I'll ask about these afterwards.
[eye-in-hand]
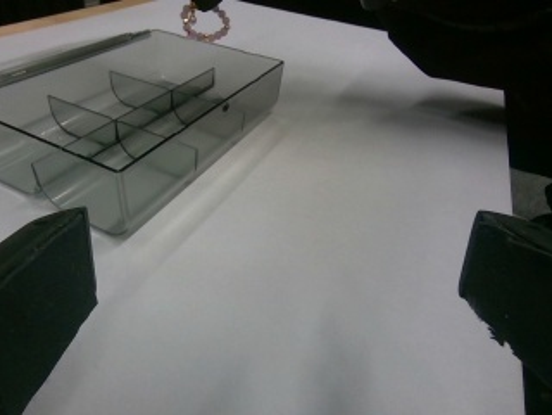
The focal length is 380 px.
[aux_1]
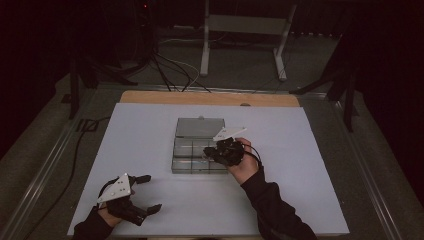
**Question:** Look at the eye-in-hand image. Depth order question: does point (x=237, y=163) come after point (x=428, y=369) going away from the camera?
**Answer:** Yes

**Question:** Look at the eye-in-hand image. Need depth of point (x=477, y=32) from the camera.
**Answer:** Around 30.3 cm

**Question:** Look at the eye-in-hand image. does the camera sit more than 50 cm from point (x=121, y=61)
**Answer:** No

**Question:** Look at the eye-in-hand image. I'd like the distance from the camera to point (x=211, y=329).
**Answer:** Around 15.6 cm

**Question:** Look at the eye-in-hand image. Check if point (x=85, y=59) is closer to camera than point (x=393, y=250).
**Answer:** No

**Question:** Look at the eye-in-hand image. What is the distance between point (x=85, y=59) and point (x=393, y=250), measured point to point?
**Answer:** Around 24.6 cm

